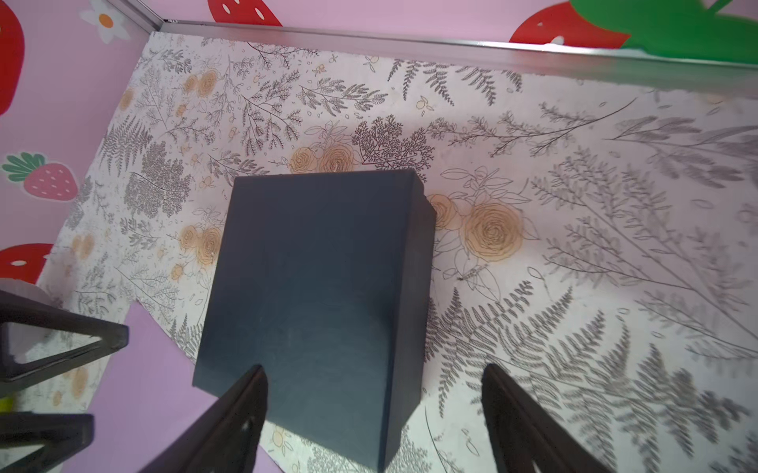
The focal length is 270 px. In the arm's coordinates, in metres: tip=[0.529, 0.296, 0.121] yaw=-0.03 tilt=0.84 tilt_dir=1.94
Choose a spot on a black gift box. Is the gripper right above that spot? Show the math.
Black gift box: at (319, 301)
Where the gripper would land: (396, 367)
Offset right in the image ≈ -0.040 m
Offset up in the image ≈ 0.027 m
Image right, in the arm's axes = (cos(yaw), sin(yaw)) = (cos(-0.03), sin(-0.03)) = (1.000, -0.030)
Image up, in the arm's axes = (-sin(yaw), cos(yaw)) = (0.030, 1.000)
Move = offset right × image right + offset up × image up = -0.040 × (1.000, -0.030) + 0.027 × (0.030, 1.000) = (-0.039, 0.028) m
New position = tip + move = (0.529, 0.296) + (-0.039, 0.028) = (0.490, 0.324) m
Length of the move = √((-0.039)² + 0.028²) = 0.048 m
Lined up (within 0.02 m)? 0.048 ≥ 0.02, so no
